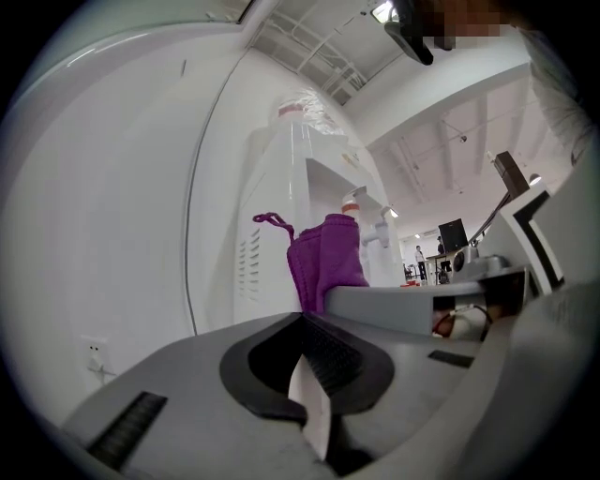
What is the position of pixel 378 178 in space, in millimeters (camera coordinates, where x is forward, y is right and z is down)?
(1454, 914, -718)

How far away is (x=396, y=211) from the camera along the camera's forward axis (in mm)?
5454

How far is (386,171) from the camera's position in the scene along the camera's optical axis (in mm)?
3415

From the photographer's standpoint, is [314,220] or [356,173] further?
[356,173]

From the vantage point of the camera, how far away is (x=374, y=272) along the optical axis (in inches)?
10.96

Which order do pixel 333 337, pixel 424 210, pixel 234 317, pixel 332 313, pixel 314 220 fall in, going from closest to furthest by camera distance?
pixel 333 337 → pixel 332 313 → pixel 314 220 → pixel 234 317 → pixel 424 210

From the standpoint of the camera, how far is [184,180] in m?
0.313

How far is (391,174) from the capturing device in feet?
11.630

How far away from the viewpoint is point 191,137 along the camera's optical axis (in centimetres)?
33.4

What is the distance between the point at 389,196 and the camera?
14.938ft

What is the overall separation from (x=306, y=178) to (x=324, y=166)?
54 millimetres

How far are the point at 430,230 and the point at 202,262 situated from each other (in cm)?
725.0

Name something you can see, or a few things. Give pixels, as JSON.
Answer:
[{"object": "wall socket", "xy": [95, 352]}, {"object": "cord", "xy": [277, 221]}]

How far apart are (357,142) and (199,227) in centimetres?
190.6

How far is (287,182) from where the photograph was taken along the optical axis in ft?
0.559

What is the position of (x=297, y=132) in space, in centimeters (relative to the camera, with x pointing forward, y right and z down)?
(19.5, -0.4, -17.2)

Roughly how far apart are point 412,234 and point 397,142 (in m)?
4.482

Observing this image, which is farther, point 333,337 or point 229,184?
point 229,184
